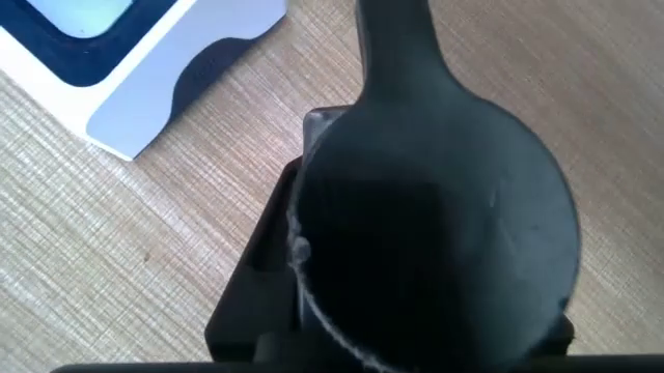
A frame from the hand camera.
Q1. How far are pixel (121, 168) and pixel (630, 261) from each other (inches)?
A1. 10.8

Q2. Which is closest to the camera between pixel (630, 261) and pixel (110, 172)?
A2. pixel (110, 172)

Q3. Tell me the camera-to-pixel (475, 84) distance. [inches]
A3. 7.3

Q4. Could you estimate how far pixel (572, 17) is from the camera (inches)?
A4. 7.9

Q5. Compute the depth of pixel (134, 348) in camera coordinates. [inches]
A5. 5.7

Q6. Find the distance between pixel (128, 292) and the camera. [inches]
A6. 5.8

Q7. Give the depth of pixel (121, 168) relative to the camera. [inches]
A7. 5.9

